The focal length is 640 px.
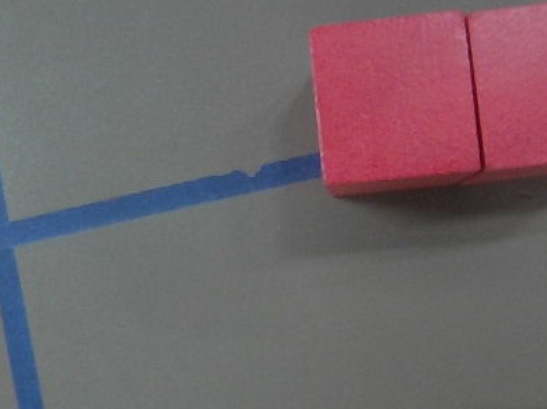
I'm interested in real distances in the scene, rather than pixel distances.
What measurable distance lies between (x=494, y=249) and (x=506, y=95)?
0.071 meters

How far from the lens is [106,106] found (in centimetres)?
25.6

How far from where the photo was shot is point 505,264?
9.37 inches

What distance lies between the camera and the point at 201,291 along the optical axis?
0.816 ft

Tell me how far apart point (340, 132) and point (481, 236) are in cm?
8.1

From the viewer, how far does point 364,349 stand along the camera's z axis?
24.2 centimetres

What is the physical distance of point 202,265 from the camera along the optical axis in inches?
9.81

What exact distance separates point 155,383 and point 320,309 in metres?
0.070

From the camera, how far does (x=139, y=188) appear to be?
25.3 centimetres

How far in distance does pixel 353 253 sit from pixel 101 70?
0.123 meters

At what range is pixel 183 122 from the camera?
9.95 inches

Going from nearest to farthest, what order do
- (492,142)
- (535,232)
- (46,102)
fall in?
(492,142), (535,232), (46,102)

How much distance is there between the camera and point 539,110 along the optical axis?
7.43 inches

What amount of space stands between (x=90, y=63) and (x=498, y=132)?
160 mm

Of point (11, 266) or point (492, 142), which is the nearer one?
point (492, 142)

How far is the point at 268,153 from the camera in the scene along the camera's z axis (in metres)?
0.249

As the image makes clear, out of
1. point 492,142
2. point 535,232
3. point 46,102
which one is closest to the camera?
point 492,142

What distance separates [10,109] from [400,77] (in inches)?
6.21

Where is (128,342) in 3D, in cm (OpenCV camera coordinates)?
(-5.6, 5.4, 25.0)

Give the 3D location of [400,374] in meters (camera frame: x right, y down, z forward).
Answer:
(0.048, 0.064, 0.240)

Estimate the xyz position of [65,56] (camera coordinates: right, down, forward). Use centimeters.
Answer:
(-8.3, -5.9, 25.8)

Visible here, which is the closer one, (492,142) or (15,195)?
(492,142)
